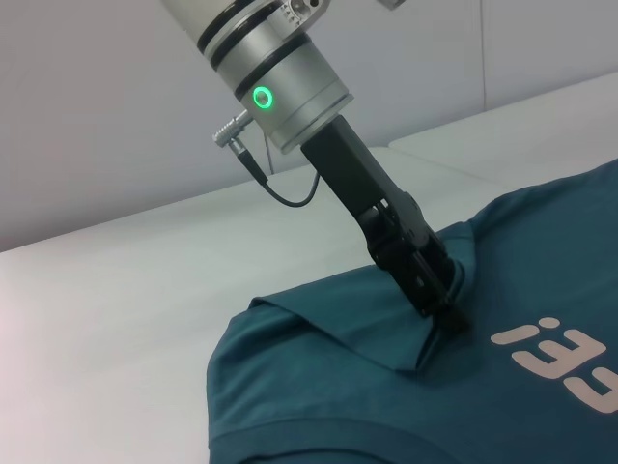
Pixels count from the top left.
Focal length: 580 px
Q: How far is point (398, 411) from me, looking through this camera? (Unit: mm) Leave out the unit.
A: 359
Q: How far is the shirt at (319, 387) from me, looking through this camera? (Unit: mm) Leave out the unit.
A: 392
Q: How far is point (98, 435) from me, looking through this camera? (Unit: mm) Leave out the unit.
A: 397
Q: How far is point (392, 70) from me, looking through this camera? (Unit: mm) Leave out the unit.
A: 921
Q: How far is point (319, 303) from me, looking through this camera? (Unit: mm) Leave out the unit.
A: 482
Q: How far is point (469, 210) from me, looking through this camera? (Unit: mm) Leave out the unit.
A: 627
